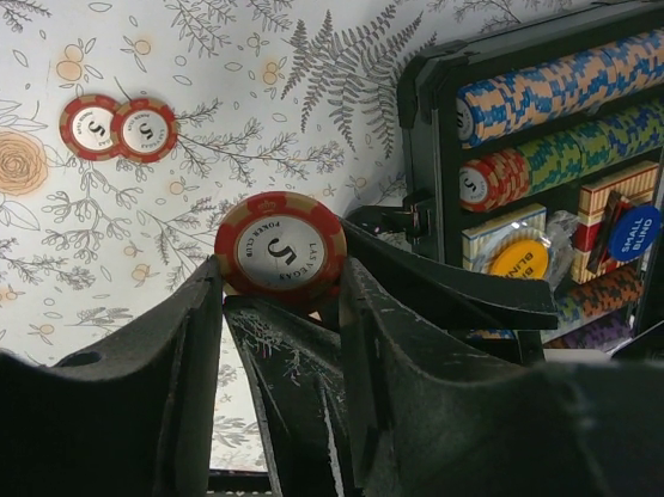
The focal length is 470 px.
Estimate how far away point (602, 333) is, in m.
0.428
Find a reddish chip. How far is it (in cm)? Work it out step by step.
Position in the image: (144, 127)
Endpoints: (134, 101), (158, 159)
Apparent size = sqrt((158 - 134)**2 + (159 - 101)**2) = 63 px
Actual size ~ 3.8 cm
Depth = focal length * actual size / apparent size = 470 * 3.8 / 63 = 28.3 cm
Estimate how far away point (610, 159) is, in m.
0.325
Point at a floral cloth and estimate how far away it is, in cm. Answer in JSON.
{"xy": [274, 34], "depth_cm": 28.7}
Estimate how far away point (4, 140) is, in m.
0.265
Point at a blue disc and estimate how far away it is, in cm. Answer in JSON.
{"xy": [635, 231], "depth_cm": 36.0}
